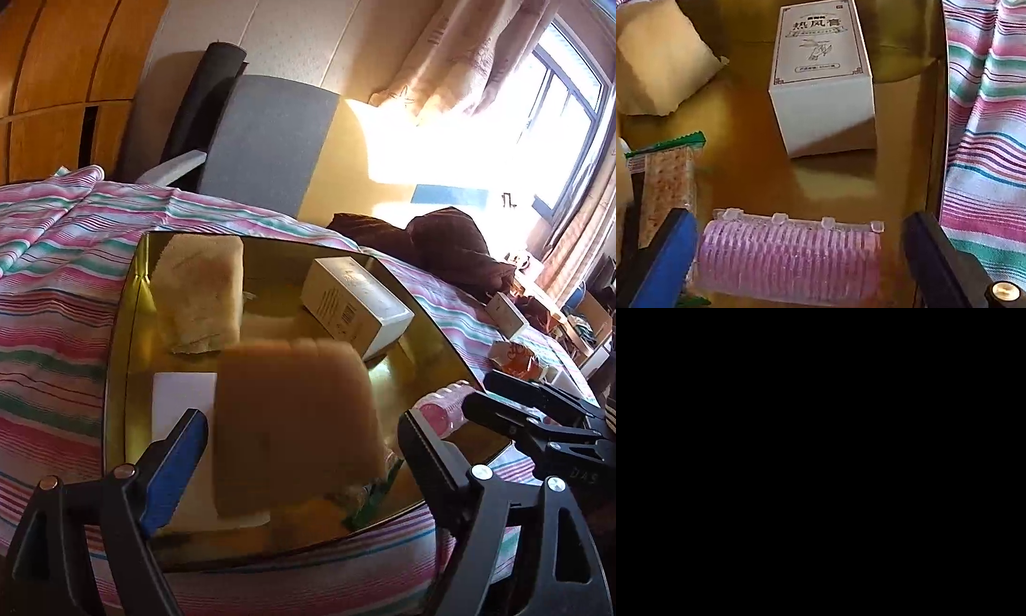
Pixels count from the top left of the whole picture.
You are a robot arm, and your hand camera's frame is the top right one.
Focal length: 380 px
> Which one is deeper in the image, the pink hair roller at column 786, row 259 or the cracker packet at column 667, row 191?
The cracker packet, it's more distant.
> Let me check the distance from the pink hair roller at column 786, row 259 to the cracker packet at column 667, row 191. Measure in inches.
Approximately 3.7 inches.
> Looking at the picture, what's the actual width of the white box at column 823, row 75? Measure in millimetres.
It's about 48 millimetres across.
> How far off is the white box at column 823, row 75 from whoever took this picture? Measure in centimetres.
It's roughly 17.6 centimetres from the lens.
